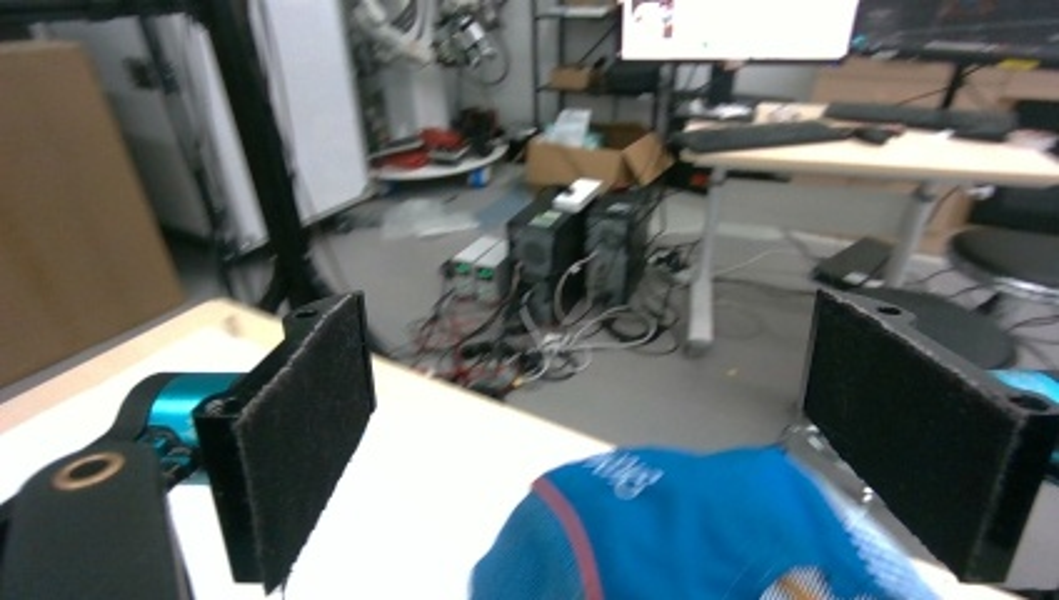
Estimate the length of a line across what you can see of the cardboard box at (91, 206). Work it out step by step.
Physical span ≈ 87.4 cm
Endpoints: (91, 66), (91, 346)
Span in the image = 346 - 66 = 280 px
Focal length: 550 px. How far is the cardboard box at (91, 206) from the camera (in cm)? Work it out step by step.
Depth = focal length * physical span / span in the image = 550 * 87.4 / 280 = 171.7 cm
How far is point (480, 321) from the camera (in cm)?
186.8
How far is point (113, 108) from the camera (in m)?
2.066
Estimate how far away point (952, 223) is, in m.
2.081
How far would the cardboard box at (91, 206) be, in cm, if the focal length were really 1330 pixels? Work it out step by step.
Depth = focal length * physical span / span in the image = 1330 * 87.4 / 280 = 415.2 cm
